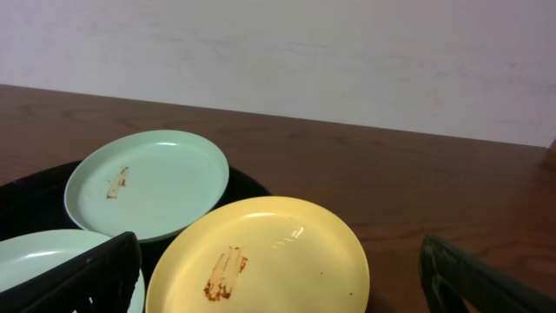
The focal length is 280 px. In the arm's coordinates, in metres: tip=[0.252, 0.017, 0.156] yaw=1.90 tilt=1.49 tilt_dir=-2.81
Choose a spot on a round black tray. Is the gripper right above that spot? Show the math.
Round black tray: at (31, 196)
Going straight down, the gripper lands: below the image
Error right in the image: about -0.311 m
Error up in the image: about 0.221 m
Image right, in the arm's axes = (cos(yaw), sin(yaw)) = (cos(1.90), sin(1.90)) = (-0.323, 0.946)
Image up, in the arm's axes = (-sin(yaw), cos(yaw)) = (-0.946, -0.323)
Move = error right * image right + error up * image up = -0.311 * (-0.323, 0.946) + 0.221 * (-0.946, -0.323) = (-0.109, -0.366) m
New position = tip + move = (0.252, 0.017) + (-0.109, -0.366) = (0.143, -0.349) m
Length of the move = sqrt((-0.109)^2 + (-0.366)^2) = 0.382 m
Lined up (within 0.02 m)? 0.382 >= 0.02, so no
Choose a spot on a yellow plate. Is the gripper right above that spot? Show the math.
Yellow plate: at (267, 257)
Going straight down, the gripper lands: below the image
Error right in the image: about -0.003 m
Error up in the image: about 0.136 m
Image right, in the arm's axes = (cos(yaw), sin(yaw)) = (cos(1.90), sin(1.90)) = (-0.323, 0.946)
Image up, in the arm's axes = (-sin(yaw), cos(yaw)) = (-0.946, -0.323)
Move = error right * image right + error up * image up = -0.003 * (-0.323, 0.946) + 0.136 * (-0.946, -0.323) = (-0.128, -0.047) m
New position = tip + move = (0.252, 0.017) + (-0.128, -0.047) = (0.124, -0.030) m
Length of the move = sqrt((-0.128)^2 + (-0.047)^2) = 0.136 m
Lined up (within 0.02 m)? 0.136 >= 0.02, so no
